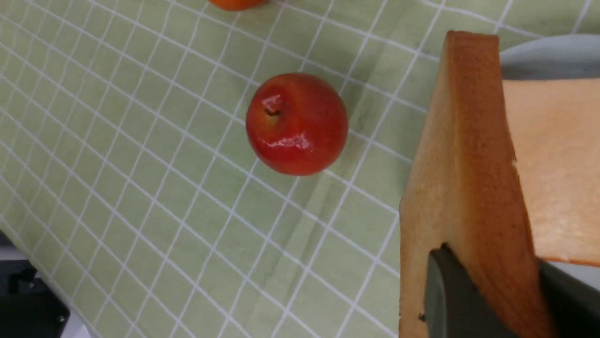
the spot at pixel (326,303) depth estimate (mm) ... 347
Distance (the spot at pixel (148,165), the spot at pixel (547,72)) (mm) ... 389
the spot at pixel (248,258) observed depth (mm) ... 390
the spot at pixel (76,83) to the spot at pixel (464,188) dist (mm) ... 572
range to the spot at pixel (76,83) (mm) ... 555
